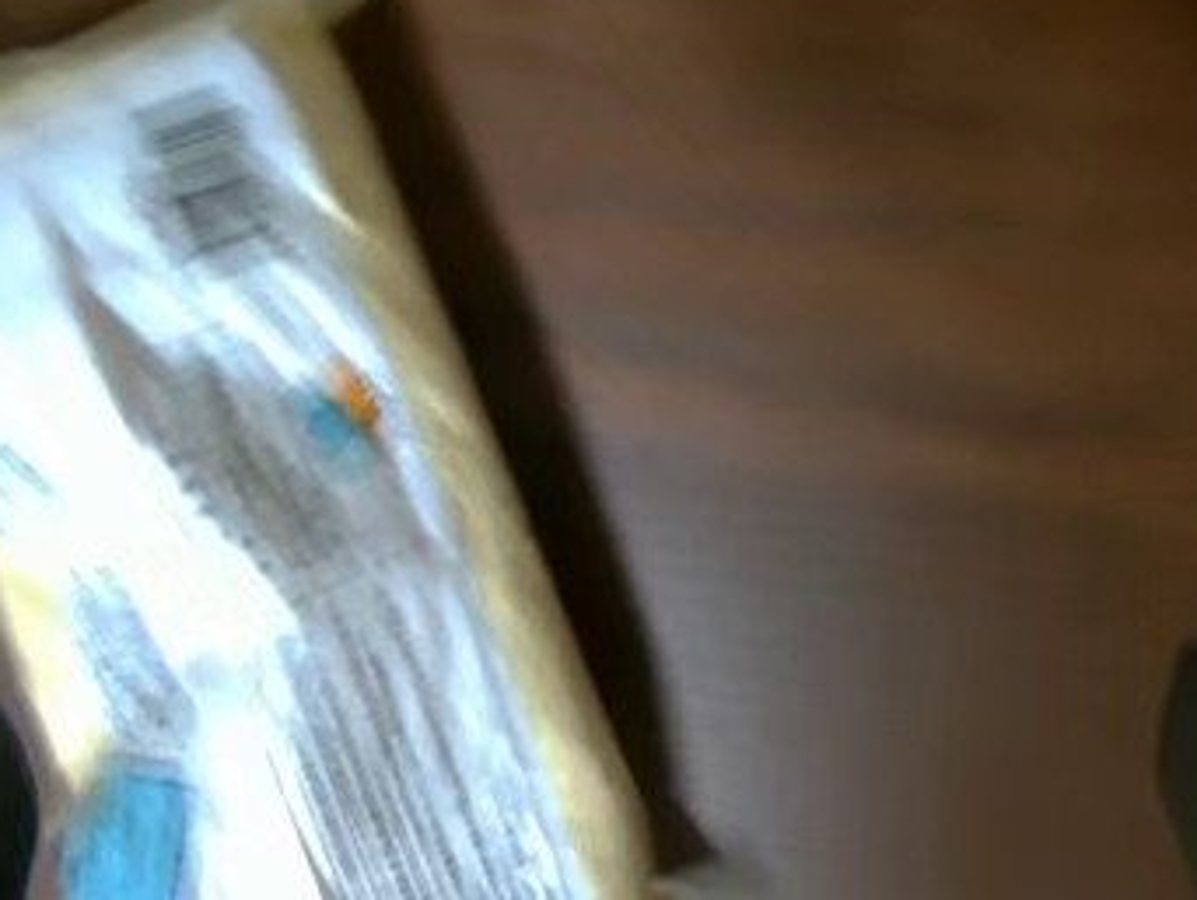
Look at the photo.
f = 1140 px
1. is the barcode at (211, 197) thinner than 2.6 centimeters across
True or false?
true
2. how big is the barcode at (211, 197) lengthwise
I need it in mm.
25 millimeters
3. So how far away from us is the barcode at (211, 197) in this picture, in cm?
18.7 centimeters
